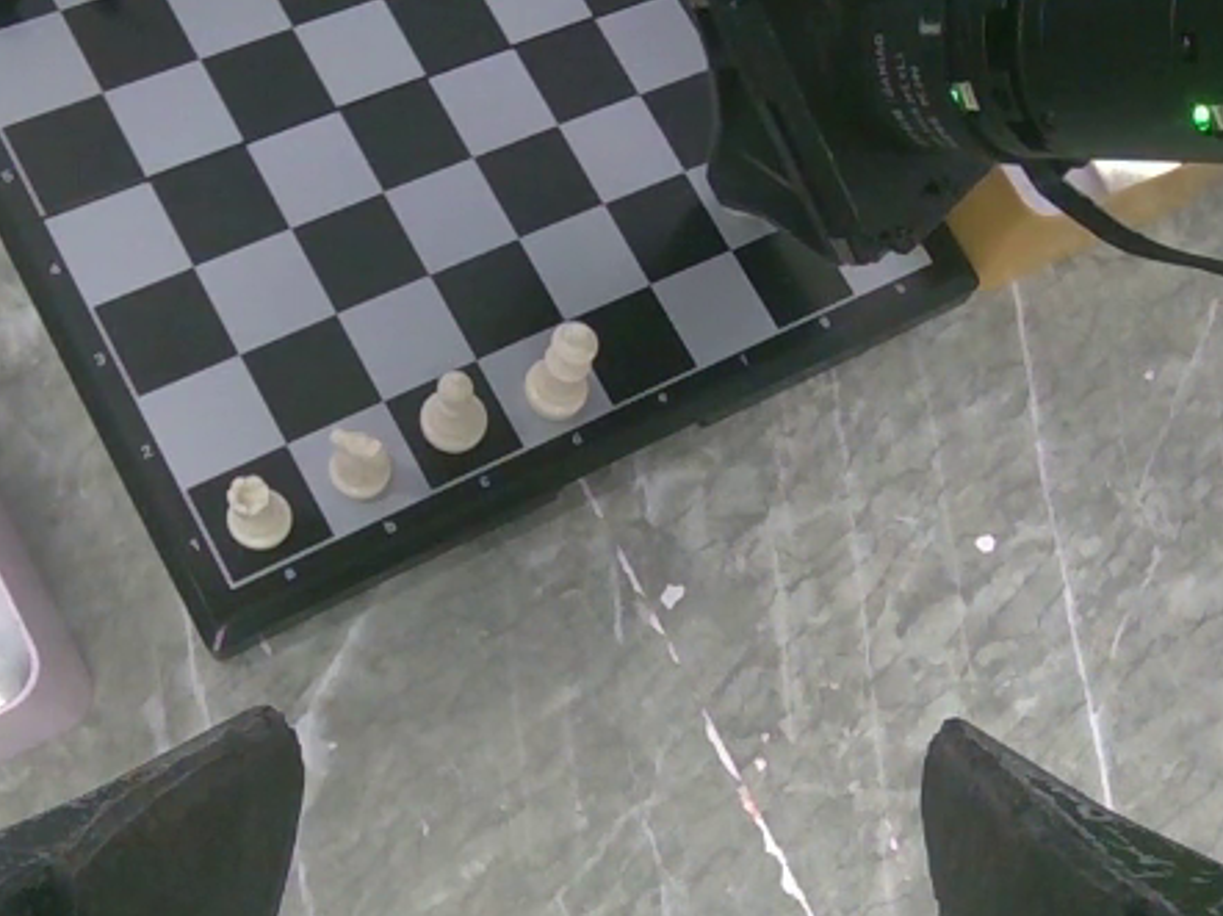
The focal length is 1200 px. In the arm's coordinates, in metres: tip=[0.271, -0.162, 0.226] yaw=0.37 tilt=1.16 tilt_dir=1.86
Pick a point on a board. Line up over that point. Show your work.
Board: at (327, 139)
Where the gripper would land: (490, 837)
Offset right in the picture ≈ -0.064 m
Offset up in the picture ≈ 0.215 m
Picture right, in the arm's axes = (cos(yaw), sin(yaw)) = (cos(0.37), sin(0.37)) = (0.932, 0.362)
Picture up, in the arm's axes = (-sin(yaw), cos(yaw)) = (-0.362, 0.932)
Move = offset right × picture right + offset up × picture up = -0.064 × (0.932, 0.362) + 0.215 × (-0.362, 0.932) = (-0.137, 0.177) m
Target = tip + move = (0.271, -0.162) + (-0.137, 0.177) = (0.134, 0.015) m
Length of the move = √((-0.137)² + 0.177²) = 0.224 m
Lined up to begin with (within 0.02 m)? 0.224 ≥ 0.02, so no
